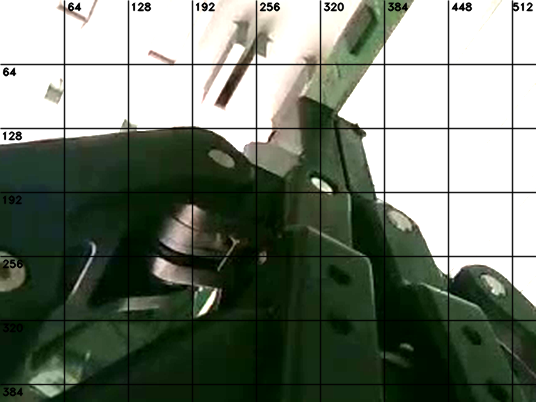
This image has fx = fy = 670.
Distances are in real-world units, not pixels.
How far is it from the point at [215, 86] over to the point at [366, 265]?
approx. 20.3 cm
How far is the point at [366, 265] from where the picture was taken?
approx. 10.2 cm
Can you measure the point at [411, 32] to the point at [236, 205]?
approx. 21.7 cm
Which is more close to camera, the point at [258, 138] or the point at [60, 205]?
the point at [60, 205]
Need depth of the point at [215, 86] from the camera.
approx. 29.2 cm
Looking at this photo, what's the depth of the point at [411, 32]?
approx. 30.5 cm
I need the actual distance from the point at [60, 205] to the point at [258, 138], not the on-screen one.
approx. 24.4 cm
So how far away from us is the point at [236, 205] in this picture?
approx. 11.7 cm
